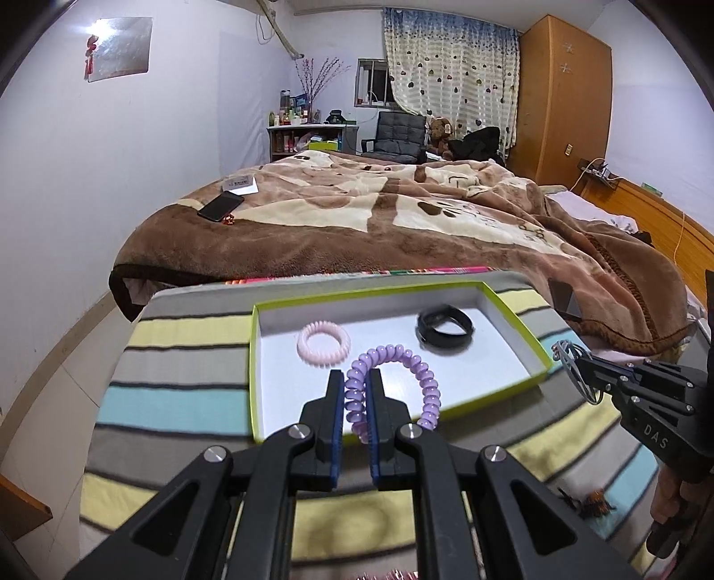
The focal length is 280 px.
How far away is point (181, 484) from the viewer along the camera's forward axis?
0.153 ft

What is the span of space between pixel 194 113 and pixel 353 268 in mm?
1679

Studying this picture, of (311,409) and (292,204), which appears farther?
(292,204)

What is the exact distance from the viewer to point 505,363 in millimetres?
260

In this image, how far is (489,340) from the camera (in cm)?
28.8

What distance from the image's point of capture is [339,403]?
94 millimetres

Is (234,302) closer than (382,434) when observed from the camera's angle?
No

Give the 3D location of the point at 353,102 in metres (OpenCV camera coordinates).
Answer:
(-0.002, -1.957, 2.105)

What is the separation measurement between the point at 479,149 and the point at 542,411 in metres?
2.344

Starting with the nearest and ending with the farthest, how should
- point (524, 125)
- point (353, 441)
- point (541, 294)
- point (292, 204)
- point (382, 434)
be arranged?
1. point (382, 434)
2. point (353, 441)
3. point (541, 294)
4. point (292, 204)
5. point (524, 125)

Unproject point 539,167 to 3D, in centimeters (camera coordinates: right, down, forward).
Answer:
(127.6, -95.6, 137.7)

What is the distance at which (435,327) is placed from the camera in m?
0.299

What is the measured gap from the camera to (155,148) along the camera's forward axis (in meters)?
1.040

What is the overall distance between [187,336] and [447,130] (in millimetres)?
2461

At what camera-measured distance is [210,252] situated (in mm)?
545

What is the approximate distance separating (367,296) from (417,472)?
0.244 m

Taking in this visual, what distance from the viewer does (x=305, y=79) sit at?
6.479ft

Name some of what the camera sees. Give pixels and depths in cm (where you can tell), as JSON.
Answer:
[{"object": "purple coil bracelet", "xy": [413, 362]}, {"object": "pink coil bracelet", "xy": [324, 342]}, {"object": "phone", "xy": [221, 208], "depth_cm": 69.0}, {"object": "brown blanket", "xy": [402, 223], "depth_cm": 71.5}, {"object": "lime-green tray", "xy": [257, 357], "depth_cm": 23.4}, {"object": "black band", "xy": [444, 327]}]
